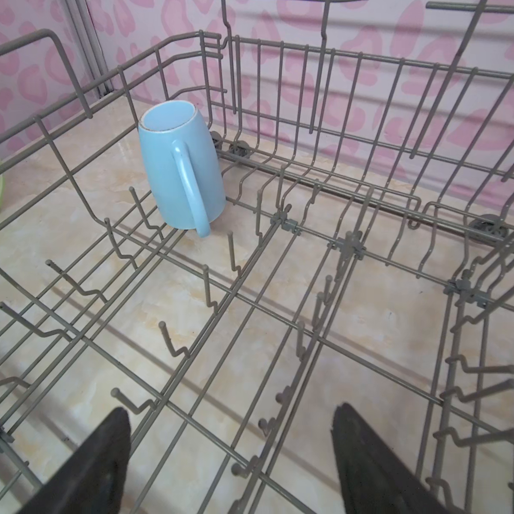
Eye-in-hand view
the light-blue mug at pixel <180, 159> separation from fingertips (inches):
8.7
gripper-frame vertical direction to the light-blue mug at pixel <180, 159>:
up
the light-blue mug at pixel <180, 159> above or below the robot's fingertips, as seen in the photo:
above
